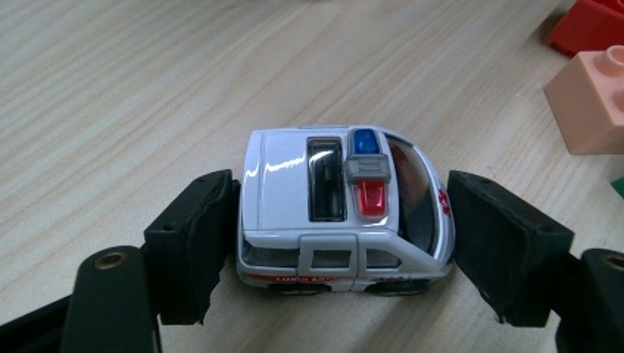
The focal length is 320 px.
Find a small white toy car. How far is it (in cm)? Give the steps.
Position in the image: (342, 214)
Endpoints: (241, 209), (451, 212)
Apparent size = √((451 - 241)² + (212 - 209)²) = 210 px
Actual size ≈ 5.4 cm
Distance from the camera = focal length × actual size / apparent size = 320 × 5.4 / 210 = 8.2 cm
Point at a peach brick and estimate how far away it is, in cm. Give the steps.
Position in the image: (593, 103)
Endpoints: (583, 52), (583, 153)
Apparent size = 153 - 52 = 101 px
Actual size ≈ 3.6 cm
Distance from the camera = focal length × actual size / apparent size = 320 × 3.6 / 101 = 11.4 cm
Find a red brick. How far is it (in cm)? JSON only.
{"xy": [587, 25], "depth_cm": 12.4}
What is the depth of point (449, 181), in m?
0.09
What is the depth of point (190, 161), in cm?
11.8
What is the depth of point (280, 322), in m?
0.10
